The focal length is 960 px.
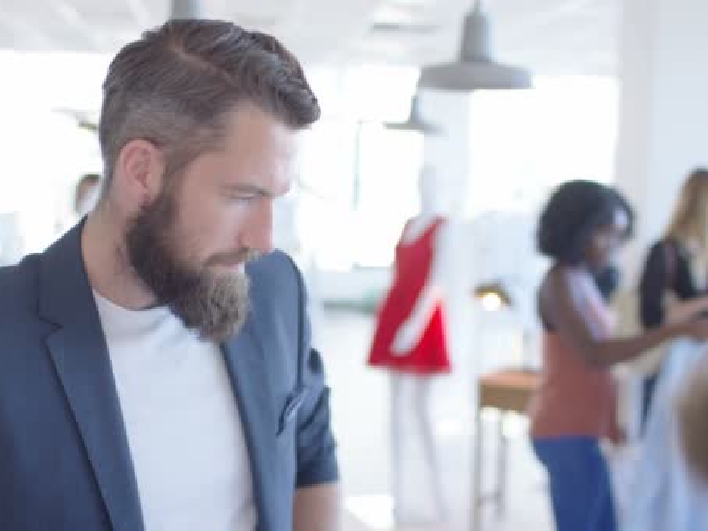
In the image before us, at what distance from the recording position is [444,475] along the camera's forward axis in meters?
5.44

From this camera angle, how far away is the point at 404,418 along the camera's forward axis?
15.5 feet

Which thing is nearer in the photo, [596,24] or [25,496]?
[25,496]

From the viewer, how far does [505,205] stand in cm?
1203

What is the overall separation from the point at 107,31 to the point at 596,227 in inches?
297

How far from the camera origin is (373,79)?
531 inches

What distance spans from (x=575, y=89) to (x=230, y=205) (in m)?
12.6

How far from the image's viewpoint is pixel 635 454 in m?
3.18

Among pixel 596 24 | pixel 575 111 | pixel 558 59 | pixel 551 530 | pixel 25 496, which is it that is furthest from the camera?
pixel 575 111

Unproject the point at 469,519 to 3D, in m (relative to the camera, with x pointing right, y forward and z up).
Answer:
(0.56, 4.67, -1.23)

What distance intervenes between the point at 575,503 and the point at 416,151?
34.6 feet

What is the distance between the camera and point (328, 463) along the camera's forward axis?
4.76 ft

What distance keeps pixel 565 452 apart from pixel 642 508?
26cm

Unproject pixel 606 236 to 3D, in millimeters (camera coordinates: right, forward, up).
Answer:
(772, 2952, 88)

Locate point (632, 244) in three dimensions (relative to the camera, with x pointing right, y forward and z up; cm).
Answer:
(137, 473, 10)

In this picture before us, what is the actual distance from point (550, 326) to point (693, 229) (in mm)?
1076

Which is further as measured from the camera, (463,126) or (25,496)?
(463,126)

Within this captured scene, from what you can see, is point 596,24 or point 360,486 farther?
point 596,24

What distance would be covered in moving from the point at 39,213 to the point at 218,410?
1081cm

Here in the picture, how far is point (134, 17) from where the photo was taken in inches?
331

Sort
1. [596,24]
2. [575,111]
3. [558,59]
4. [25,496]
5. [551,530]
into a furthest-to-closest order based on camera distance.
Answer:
[575,111]
[558,59]
[596,24]
[551,530]
[25,496]

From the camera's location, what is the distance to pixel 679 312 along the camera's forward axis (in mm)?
3496

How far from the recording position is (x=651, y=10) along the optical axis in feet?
15.2
